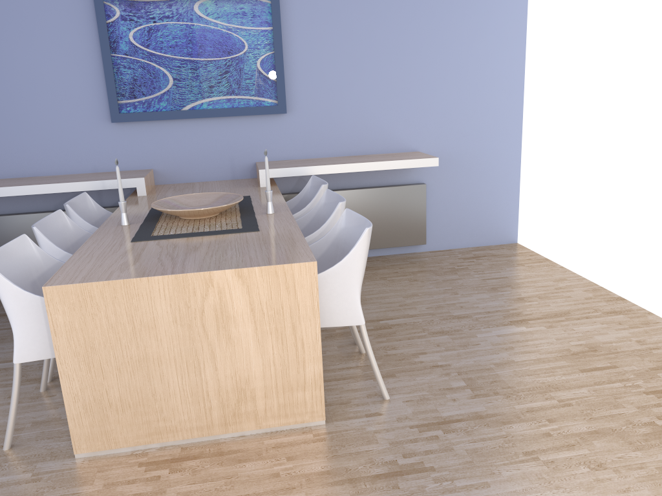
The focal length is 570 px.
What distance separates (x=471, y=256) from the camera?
4635 millimetres

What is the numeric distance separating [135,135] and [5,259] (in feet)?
6.42

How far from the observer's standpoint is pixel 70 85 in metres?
4.03

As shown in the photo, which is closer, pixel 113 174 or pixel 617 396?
pixel 617 396

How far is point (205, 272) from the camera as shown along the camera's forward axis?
2.15 m

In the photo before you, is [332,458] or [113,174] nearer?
[332,458]

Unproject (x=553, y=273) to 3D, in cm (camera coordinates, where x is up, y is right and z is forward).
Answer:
(-18, 160, 413)

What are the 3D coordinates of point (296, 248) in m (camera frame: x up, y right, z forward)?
(0.00, -0.14, 2.40)

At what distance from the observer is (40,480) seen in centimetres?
214

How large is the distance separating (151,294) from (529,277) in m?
2.84

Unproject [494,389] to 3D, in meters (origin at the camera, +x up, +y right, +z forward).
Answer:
(-0.65, 0.75, 2.62)

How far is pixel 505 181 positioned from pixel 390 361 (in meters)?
2.46

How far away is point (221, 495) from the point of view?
2013mm

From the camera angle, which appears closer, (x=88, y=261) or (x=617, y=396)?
(x=88, y=261)

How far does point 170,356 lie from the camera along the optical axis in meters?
2.21

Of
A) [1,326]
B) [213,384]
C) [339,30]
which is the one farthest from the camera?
[339,30]

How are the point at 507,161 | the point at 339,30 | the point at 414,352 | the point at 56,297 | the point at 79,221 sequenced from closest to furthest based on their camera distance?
the point at 56,297
the point at 414,352
the point at 79,221
the point at 339,30
the point at 507,161

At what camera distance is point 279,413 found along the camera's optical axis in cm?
236

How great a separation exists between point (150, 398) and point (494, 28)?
3.73 m

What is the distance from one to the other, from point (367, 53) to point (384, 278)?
5.59 ft

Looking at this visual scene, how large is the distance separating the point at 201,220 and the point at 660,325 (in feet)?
8.50

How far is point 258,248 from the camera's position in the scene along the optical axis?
2.43m

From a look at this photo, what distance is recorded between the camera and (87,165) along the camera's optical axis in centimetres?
419
